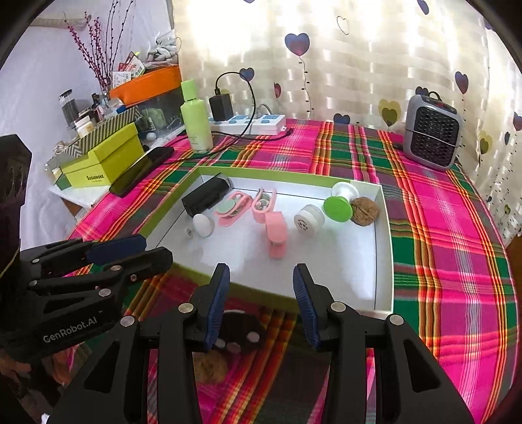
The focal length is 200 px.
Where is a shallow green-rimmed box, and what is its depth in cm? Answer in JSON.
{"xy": [386, 247], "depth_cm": 15.0}
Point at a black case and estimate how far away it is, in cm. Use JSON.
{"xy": [204, 197], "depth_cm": 23.3}
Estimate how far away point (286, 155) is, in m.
0.33
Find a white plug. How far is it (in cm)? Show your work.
Location: (202, 224)
Edge pixels: (193, 217), (212, 232)
Span in the image = √((212 − 193)² + (232 − 217)²) = 24 px
Real span ≈ 2.6 cm
Distance from the camera = focal length × real span / span in the image = 200 × 2.6 / 24 = 21.7 cm
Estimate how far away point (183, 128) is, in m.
0.56
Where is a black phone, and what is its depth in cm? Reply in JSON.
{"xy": [143, 170], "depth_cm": 34.9}
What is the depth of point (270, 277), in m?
0.18
